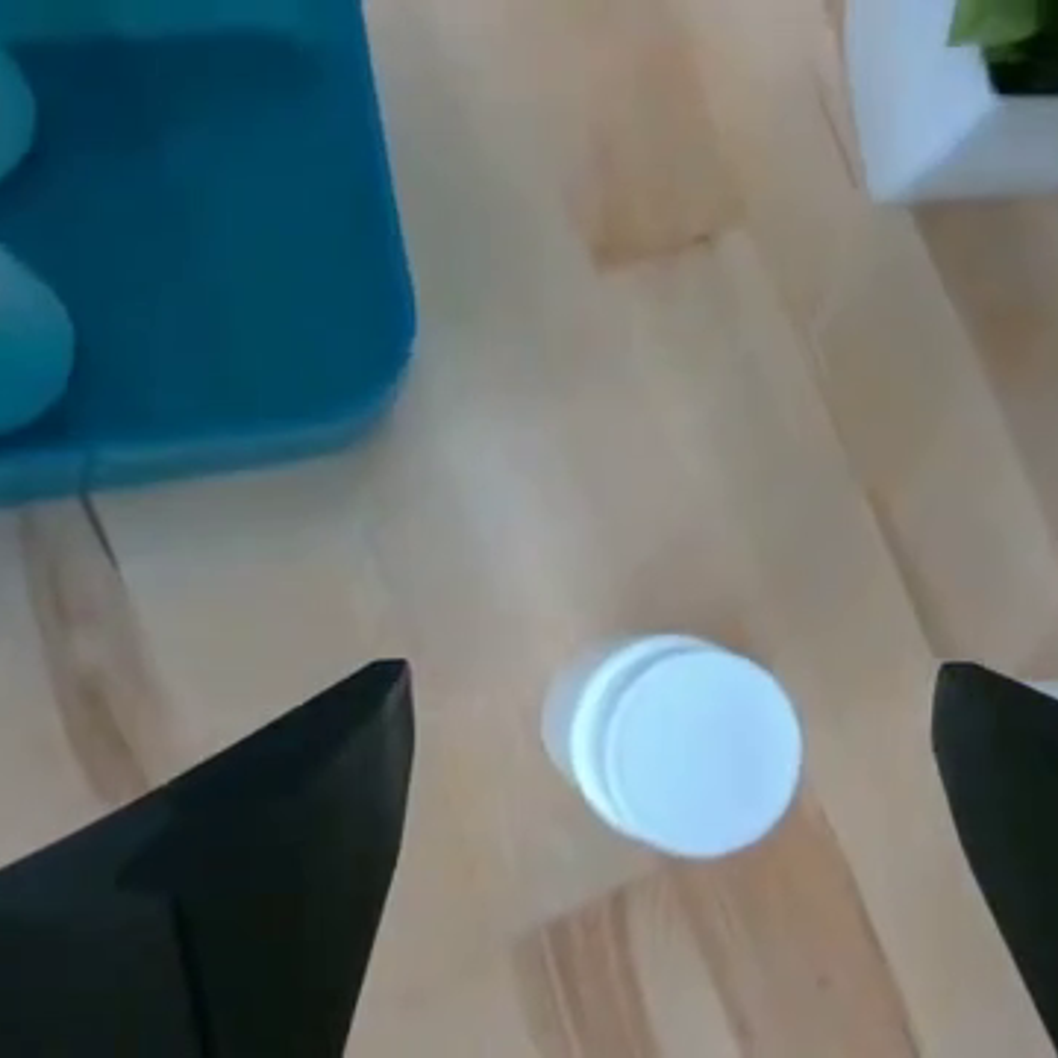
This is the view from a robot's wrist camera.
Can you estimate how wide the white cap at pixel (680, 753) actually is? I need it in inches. 1.6
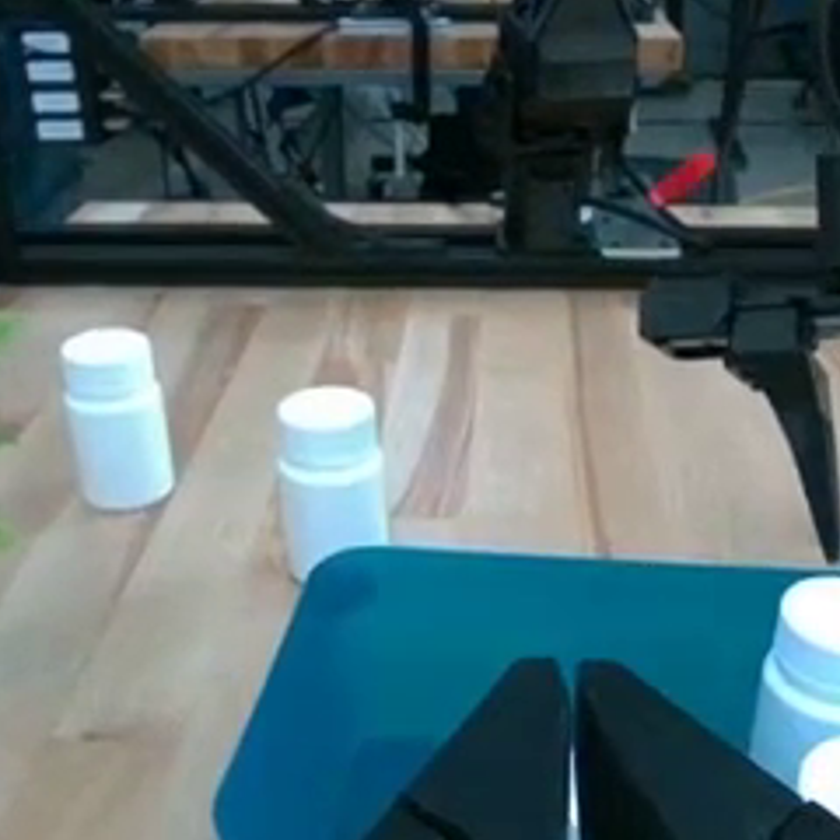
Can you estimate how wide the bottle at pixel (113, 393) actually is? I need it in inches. 1.5
